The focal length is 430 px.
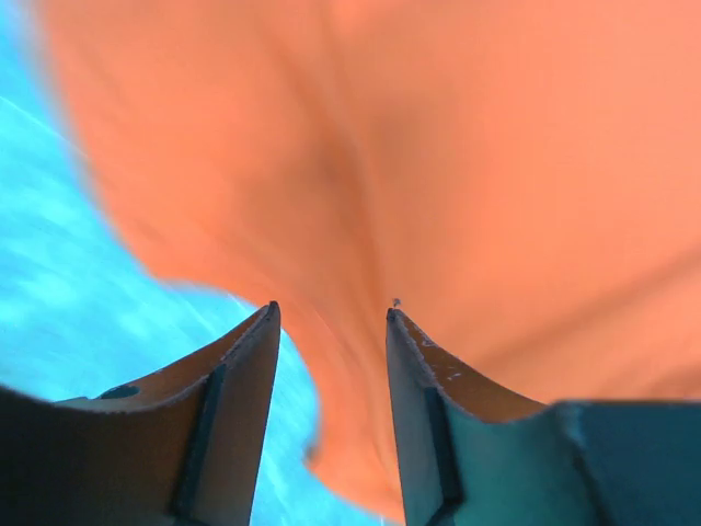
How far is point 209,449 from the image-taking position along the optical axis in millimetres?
79

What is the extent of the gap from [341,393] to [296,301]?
7.0 cm

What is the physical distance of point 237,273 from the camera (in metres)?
0.24

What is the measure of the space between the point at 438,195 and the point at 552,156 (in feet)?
0.22

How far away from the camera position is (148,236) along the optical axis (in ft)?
0.74

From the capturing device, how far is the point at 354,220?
0.770ft

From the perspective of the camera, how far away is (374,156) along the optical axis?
0.22 m

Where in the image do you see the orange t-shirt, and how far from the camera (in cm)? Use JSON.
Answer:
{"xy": [460, 164], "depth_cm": 23.0}

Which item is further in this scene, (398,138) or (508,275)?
(508,275)

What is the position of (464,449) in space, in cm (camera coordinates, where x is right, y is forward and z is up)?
(1.4, 5.3, -2.3)

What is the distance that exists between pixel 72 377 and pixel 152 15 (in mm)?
202

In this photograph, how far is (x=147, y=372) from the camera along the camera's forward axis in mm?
254

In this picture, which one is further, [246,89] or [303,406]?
[303,406]

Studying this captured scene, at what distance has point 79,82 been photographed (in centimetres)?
20.0

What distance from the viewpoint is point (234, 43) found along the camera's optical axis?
0.658ft

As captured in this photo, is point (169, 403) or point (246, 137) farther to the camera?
point (246, 137)

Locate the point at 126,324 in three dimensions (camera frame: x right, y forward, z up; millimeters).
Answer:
(-127, 242, -34)

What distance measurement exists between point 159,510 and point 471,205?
0.691 ft
